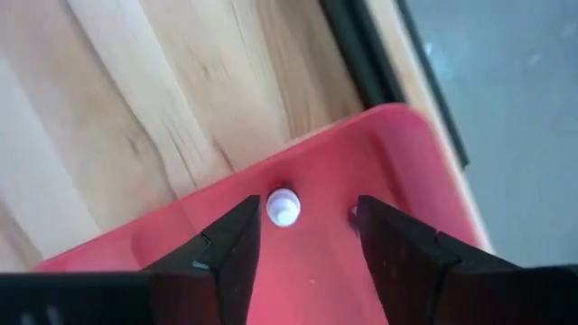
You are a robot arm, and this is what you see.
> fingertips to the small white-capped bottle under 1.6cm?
no
